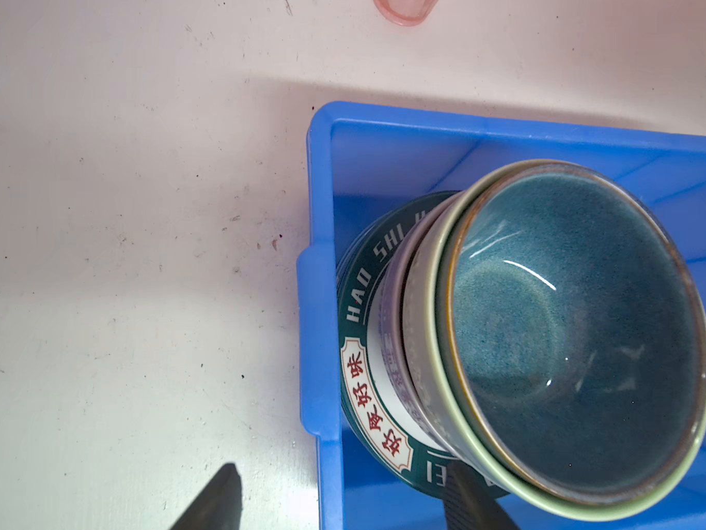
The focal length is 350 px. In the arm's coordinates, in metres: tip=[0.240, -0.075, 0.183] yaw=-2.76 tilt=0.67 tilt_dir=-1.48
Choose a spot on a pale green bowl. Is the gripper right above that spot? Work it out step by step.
Pale green bowl: at (597, 512)
Spot straight below the gripper: (305, 427)
Error right in the picture ~ 0.113 m
Error up in the picture ~ -0.028 m
Picture right, in the arm's axes = (cos(yaw), sin(yaw)) = (cos(-2.76), sin(-2.76)) = (-0.928, -0.372)
Picture up, in the arm's axes = (-sin(yaw), cos(yaw)) = (0.372, -0.928)
Move = error right * picture right + error up * picture up = 0.113 * (-0.928, -0.372) + (-0.028) * (0.372, -0.928) = (-0.115, -0.016) m
Goal = tip + move = (0.240, -0.075) + (-0.115, -0.016) = (0.125, -0.091) m
Length of the move = sqrt((-0.115)**2 + (-0.016)**2) = 0.116 m
Lined up (within 0.02 m)? 0.116 >= 0.02, so no
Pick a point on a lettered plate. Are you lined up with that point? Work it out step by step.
Lettered plate: at (355, 305)
Spot straight below the gripper: (305, 427)
Error right in the picture ~ 0.038 m
Error up in the picture ~ 0.061 m
Picture right, in the arm's axes = (cos(yaw), sin(yaw)) = (cos(-2.76), sin(-2.76)) = (-0.928, -0.372)
Picture up, in the arm's axes = (-sin(yaw), cos(yaw)) = (0.372, -0.928)
Move = error right * picture right + error up * picture up = 0.038 * (-0.928, -0.372) + 0.061 * (0.372, -0.928) = (-0.013, -0.071) m
Goal = tip + move = (0.240, -0.075) + (-0.013, -0.071) = (0.227, -0.146) m
Length of the move = sqrt((-0.013)**2 + (-0.071)**2) = 0.072 m
Lined up (within 0.02 m)? 0.072 >= 0.02, so no
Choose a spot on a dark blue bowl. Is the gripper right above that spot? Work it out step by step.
Dark blue bowl: at (569, 332)
Spot straight below the gripper: (305, 427)
Error right in the picture ~ 0.162 m
Error up in the picture ~ 0.043 m
Picture right, in the arm's axes = (cos(yaw), sin(yaw)) = (cos(-2.76), sin(-2.76)) = (-0.928, -0.372)
Picture up, in the arm's axes = (-sin(yaw), cos(yaw)) = (0.372, -0.928)
Move = error right * picture right + error up * picture up = 0.162 * (-0.928, -0.372) + 0.043 * (0.372, -0.928) = (-0.134, -0.100) m
Goal = tip + move = (0.240, -0.075) + (-0.134, -0.100) = (0.106, -0.175) m
Length of the move = sqrt((-0.134)**2 + (-0.100)**2) = 0.167 m
Lined up (within 0.02 m)? 0.167 >= 0.02, so no
